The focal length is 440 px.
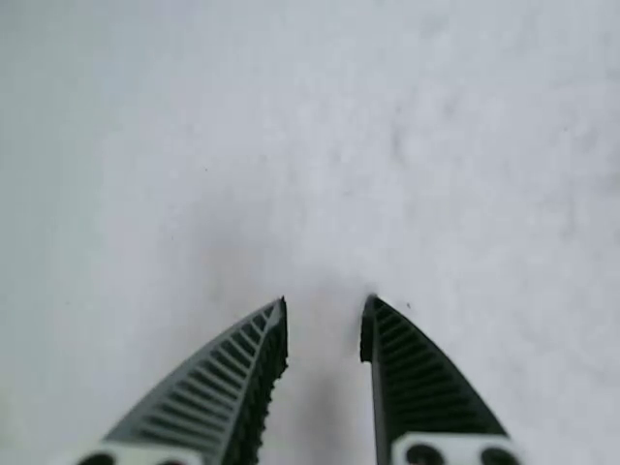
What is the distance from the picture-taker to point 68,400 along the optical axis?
7.26 inches

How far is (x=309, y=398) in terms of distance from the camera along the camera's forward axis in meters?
0.150

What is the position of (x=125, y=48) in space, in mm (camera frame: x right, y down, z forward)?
(-86, -88, 219)

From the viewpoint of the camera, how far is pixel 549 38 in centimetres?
15.2

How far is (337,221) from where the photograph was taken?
161mm

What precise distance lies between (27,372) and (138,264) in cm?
7.1

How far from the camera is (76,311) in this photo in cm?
19.3

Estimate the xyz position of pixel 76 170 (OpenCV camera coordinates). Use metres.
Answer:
(-0.107, -0.027, 0.212)

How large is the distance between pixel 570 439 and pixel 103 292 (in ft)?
0.580

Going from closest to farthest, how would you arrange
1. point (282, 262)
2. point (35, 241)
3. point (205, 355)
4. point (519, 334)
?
point (205, 355)
point (519, 334)
point (282, 262)
point (35, 241)

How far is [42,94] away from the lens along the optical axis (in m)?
0.232

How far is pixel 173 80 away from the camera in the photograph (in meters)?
0.204

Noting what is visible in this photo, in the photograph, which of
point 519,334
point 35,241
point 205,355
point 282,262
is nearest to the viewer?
point 205,355

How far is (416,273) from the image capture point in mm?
148

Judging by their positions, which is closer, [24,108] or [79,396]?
[79,396]

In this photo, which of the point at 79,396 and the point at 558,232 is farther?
the point at 79,396

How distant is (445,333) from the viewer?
0.141 meters

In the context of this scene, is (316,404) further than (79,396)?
No

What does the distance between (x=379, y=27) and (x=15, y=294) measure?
7.94 inches

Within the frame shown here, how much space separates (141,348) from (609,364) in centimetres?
16.1

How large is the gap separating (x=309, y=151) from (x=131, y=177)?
3.33 inches

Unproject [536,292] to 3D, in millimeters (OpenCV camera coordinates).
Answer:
(72, 20, 135)

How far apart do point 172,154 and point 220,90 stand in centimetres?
3.5
